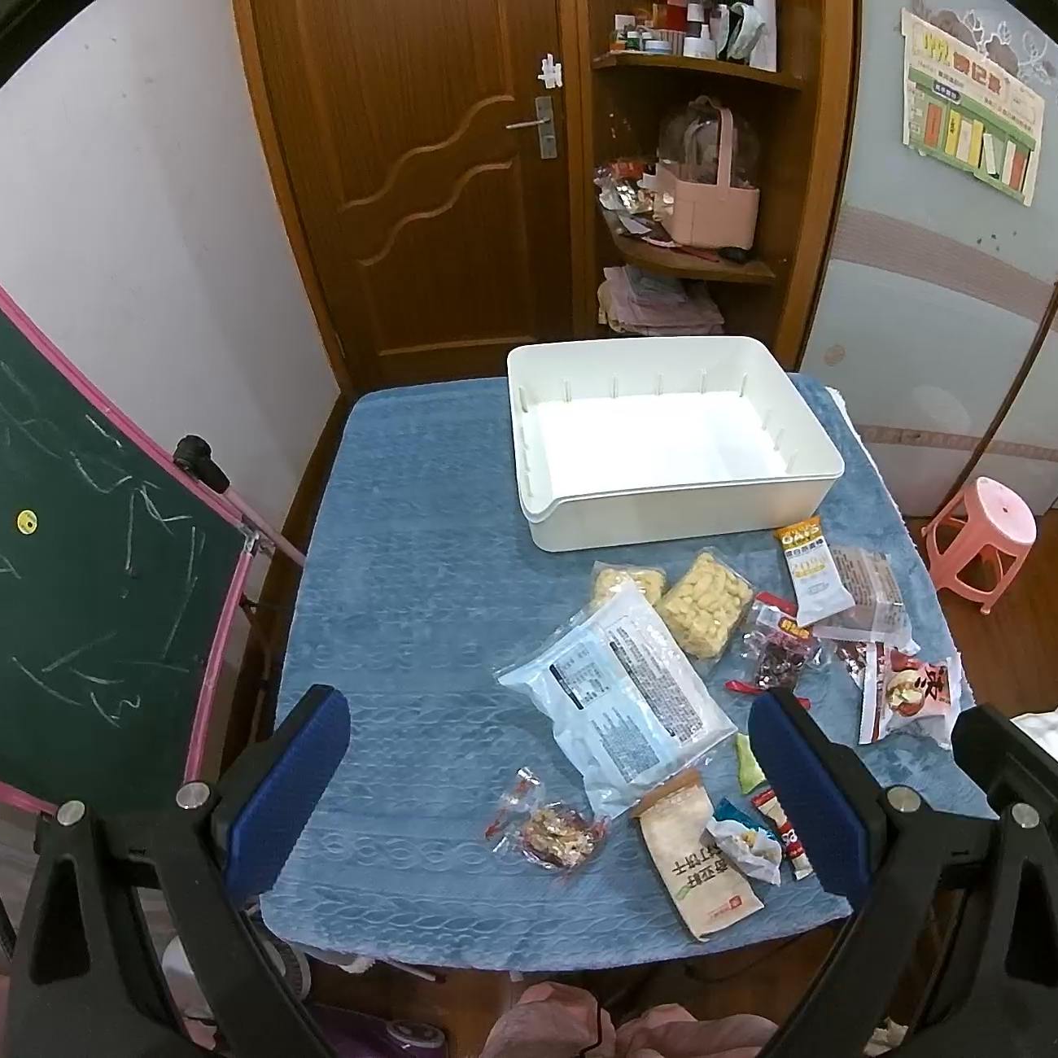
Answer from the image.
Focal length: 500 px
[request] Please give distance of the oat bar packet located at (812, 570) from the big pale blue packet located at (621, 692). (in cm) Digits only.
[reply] 20.5
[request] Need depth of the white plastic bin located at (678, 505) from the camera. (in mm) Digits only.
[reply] 427
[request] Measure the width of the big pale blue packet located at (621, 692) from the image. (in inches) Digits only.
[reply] 4.6
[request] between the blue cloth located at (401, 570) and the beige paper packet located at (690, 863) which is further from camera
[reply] blue cloth
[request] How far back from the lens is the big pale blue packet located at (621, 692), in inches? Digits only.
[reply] 13.9
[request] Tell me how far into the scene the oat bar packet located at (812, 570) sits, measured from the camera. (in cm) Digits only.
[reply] 39.7
